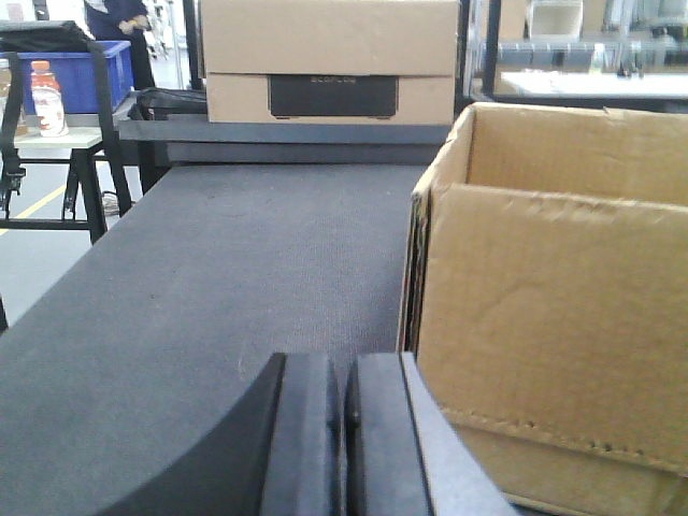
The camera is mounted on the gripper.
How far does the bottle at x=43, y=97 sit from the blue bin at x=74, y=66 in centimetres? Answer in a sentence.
A string stretched from the blue bin at x=74, y=66 to the bottle at x=43, y=97 would measure 15.1cm.

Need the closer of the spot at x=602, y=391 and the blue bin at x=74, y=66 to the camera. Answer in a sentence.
Of the spot at x=602, y=391 and the blue bin at x=74, y=66, the camera is closer to the spot at x=602, y=391.

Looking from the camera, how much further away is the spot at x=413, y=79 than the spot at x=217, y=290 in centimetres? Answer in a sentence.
The front-to-back separation from the spot at x=217, y=290 back to the spot at x=413, y=79 is 47.3cm.

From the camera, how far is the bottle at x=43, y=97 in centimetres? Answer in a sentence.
The camera is separated from the bottle at x=43, y=97 by 149.9cm.

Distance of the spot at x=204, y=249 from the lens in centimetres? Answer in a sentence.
The distance from the camera to the spot at x=204, y=249 is 69.9cm.

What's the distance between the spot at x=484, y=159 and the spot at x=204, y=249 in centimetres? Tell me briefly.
Straight-line distance, the spot at x=484, y=159 to the spot at x=204, y=249: 36.9cm.

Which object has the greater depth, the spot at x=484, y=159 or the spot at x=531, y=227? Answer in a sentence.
Of the two, the spot at x=484, y=159 and the spot at x=531, y=227, the farther is the spot at x=484, y=159.

